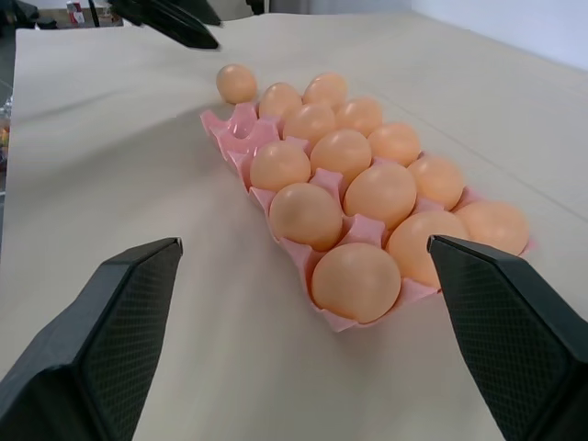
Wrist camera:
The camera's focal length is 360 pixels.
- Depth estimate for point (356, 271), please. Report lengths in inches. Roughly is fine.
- 6 inches.
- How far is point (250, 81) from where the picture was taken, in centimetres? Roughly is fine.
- 37 centimetres.
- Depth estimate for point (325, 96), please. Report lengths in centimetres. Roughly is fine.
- 32 centimetres.
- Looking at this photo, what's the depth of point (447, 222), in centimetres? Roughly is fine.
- 19 centimetres.
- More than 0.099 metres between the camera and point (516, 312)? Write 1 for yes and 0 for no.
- 0
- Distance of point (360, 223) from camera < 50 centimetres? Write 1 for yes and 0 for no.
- 1
